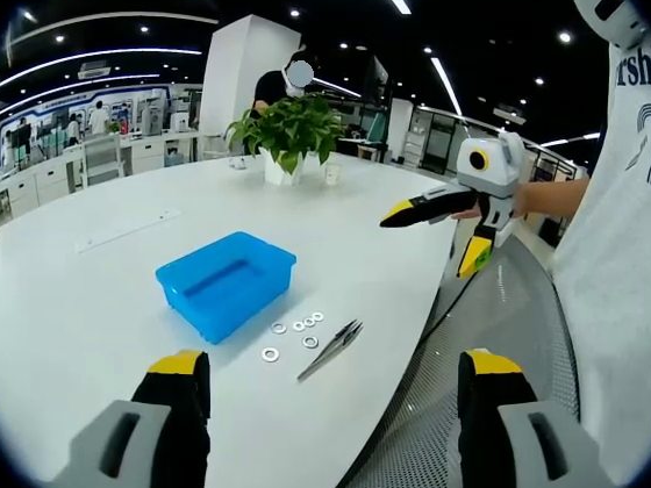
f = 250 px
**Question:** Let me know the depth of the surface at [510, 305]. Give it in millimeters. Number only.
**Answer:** 242

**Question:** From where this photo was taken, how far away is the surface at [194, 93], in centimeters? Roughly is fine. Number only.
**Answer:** 391

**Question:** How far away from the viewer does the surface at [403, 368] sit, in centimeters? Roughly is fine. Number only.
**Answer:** 25

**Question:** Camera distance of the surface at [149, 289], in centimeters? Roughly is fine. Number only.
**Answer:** 29

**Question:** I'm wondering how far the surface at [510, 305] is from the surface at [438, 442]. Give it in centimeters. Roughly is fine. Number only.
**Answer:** 19

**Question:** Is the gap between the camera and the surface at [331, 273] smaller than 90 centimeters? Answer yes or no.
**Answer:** yes

